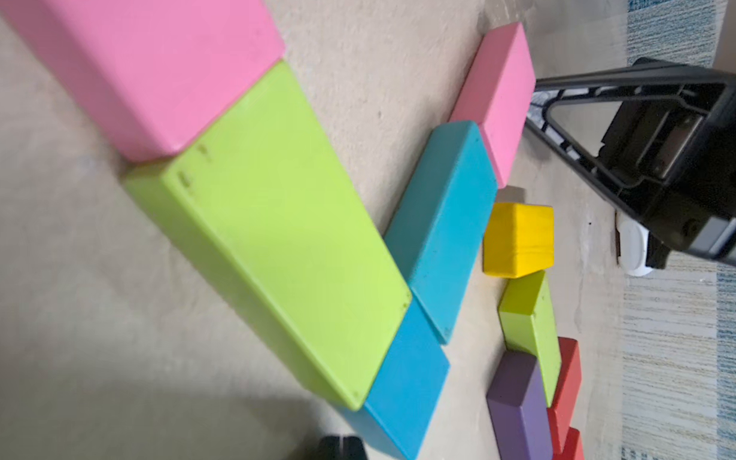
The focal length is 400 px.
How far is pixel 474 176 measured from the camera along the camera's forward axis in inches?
4.71

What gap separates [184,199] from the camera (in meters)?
0.051

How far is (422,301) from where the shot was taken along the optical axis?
9.7cm

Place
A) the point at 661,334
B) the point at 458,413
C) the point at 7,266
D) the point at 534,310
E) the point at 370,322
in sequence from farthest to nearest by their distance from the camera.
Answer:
1. the point at 661,334
2. the point at 534,310
3. the point at 458,413
4. the point at 370,322
5. the point at 7,266

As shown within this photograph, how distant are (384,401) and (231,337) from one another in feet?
0.115

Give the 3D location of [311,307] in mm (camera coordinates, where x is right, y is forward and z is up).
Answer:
(-10, 68, -12)

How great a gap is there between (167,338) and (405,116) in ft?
0.269

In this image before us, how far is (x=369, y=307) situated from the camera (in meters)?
0.079

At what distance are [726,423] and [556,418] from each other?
21.89 inches

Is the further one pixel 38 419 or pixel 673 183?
pixel 673 183

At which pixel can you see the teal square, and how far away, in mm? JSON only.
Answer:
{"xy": [404, 398], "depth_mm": 90}

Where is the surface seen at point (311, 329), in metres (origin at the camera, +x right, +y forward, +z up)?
(-0.010, 0.068, -0.016)

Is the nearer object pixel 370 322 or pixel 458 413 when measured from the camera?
pixel 370 322

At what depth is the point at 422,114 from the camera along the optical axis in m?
0.122

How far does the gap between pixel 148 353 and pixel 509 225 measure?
134 mm

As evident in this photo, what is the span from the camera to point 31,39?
4.6 centimetres

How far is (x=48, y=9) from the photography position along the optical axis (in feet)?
0.135

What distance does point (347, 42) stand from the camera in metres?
0.095
